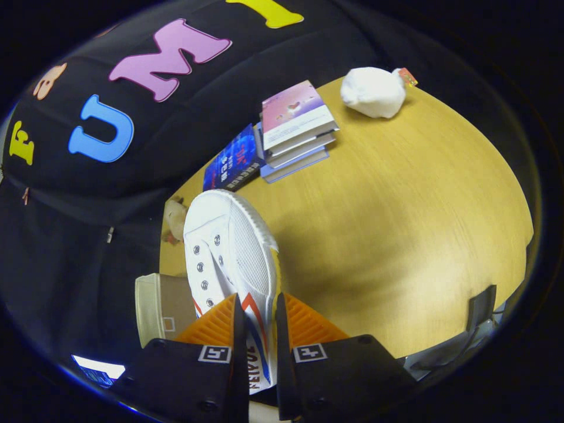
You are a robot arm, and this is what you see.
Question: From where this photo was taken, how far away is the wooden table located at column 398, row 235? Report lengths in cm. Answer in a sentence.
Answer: The camera sees the wooden table located at column 398, row 235 at a depth of 26.2 cm.

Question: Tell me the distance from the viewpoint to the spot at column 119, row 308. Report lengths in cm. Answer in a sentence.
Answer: From where the picture was taken, the spot at column 119, row 308 is about 61.9 cm away.

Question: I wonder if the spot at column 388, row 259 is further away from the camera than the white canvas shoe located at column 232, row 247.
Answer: yep

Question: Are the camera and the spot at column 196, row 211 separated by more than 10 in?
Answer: nope

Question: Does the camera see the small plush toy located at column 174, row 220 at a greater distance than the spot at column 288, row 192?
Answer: yep

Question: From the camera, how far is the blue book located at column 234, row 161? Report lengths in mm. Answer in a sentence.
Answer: Seen from the camera, the blue book located at column 234, row 161 lies at a depth of 492 mm.

